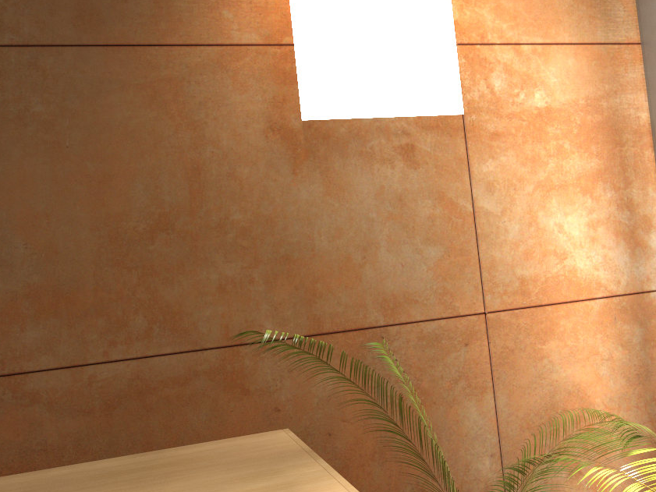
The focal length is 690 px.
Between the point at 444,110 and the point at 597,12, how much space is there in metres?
0.72

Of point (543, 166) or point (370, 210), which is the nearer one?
point (370, 210)

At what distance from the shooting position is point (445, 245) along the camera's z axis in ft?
7.94

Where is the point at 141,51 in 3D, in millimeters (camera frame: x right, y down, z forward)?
(-586, -611, 2192)

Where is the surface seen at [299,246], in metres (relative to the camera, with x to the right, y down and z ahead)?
(-0.09, 0.00, 2.28)

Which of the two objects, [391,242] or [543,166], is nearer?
[391,242]

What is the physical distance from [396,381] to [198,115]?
43.2 inches

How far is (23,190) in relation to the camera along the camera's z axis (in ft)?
6.80

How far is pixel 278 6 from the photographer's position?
232 centimetres

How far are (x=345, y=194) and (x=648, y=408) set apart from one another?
1.43 metres

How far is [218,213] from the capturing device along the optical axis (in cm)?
222

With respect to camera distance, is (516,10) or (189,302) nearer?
(189,302)

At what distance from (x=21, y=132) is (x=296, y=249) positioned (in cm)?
90

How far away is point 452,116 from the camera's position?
2460 mm

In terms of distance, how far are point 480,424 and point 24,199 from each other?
1655mm

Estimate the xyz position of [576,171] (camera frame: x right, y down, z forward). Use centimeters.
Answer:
(93, -28, 258)

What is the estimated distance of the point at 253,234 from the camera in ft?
7.37

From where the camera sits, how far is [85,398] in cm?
208

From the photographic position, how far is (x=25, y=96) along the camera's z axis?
2.09 meters

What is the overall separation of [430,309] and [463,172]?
0.50m

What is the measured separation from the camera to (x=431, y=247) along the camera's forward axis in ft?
7.89
